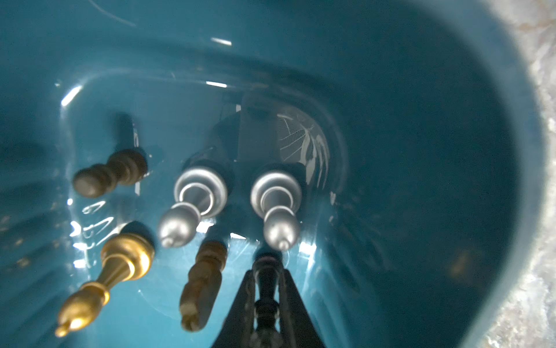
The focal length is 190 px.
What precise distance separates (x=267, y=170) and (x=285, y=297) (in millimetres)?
52

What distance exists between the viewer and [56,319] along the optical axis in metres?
0.105

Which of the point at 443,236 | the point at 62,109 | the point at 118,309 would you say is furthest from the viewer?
the point at 118,309

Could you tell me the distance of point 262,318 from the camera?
79 mm

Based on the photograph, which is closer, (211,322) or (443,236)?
(443,236)

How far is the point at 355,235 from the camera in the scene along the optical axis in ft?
0.299

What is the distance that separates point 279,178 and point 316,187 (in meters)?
0.023

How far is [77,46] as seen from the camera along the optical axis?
7.7 cm

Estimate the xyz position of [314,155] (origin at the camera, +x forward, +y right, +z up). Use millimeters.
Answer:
(96, 22, 7)

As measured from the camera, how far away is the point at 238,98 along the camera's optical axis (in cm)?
8.7

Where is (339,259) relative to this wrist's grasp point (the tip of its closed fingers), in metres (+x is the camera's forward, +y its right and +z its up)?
(0.007, 0.036, 0.007)

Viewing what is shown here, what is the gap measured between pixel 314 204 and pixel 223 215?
4.8cm

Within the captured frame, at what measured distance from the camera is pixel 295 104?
0.087 meters

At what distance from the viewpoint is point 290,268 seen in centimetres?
11.4

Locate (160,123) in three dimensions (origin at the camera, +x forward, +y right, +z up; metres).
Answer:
(0.089, -0.050, 0.020)

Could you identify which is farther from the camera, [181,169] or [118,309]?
[118,309]

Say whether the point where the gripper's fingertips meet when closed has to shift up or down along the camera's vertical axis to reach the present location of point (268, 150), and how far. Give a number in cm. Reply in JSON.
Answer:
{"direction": "up", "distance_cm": 6.0}

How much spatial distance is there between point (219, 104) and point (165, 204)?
5.5cm

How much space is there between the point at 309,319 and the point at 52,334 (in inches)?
5.51

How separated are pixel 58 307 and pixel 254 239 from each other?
11.1cm

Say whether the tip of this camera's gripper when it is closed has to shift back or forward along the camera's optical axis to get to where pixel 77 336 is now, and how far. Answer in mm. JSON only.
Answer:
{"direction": "forward", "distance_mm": 23}

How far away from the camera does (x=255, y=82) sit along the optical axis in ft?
0.279

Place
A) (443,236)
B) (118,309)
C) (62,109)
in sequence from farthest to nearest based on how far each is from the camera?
(118,309) > (62,109) > (443,236)

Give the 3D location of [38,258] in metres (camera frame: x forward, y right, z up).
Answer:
(0.091, -0.109, -0.039)

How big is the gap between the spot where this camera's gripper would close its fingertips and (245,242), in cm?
2.3

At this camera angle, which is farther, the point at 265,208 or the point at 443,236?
the point at 265,208

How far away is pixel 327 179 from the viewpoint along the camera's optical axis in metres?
0.100
